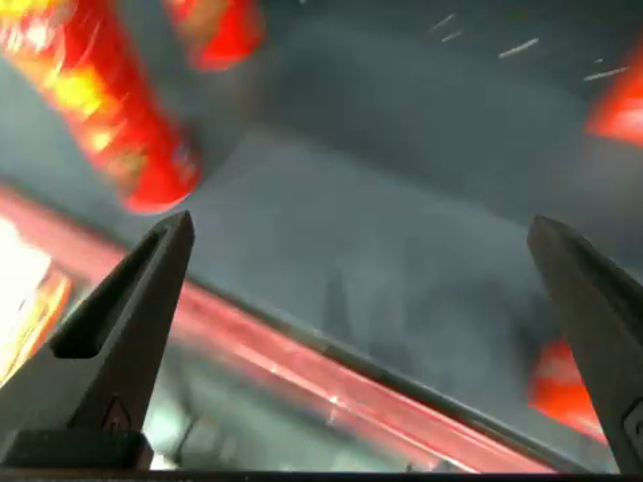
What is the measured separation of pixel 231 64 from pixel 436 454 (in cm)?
36.3

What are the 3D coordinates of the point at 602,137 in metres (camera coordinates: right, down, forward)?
(0.230, -0.085, 0.351)

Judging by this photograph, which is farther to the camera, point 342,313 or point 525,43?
point 525,43

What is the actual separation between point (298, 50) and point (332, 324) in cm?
26.4

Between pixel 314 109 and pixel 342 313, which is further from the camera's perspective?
pixel 314 109

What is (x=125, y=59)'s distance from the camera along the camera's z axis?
0.252 meters

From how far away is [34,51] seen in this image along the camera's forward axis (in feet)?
0.709

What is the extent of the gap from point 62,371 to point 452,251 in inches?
11.14

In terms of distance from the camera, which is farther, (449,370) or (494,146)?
(494,146)

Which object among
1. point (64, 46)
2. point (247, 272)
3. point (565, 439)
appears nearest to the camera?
point (64, 46)

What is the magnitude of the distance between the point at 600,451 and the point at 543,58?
12.57 inches

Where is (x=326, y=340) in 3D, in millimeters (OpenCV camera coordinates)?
(3, 68, 298)

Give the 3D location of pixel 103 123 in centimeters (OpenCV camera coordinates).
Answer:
(-13.1, -7.1, 26.7)

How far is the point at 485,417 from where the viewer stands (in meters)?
0.273

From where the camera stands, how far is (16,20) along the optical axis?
0.672 ft

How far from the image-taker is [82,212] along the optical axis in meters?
0.353

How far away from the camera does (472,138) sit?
1.180 feet

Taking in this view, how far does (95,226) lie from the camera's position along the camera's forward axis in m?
0.347

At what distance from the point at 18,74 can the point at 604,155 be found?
20.94 inches

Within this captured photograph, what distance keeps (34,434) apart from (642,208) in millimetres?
388

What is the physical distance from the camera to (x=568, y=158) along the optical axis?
1.133 feet

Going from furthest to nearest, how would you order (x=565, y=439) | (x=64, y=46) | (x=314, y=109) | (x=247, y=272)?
(x=314, y=109) → (x=247, y=272) → (x=565, y=439) → (x=64, y=46)

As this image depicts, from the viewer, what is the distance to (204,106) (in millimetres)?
390
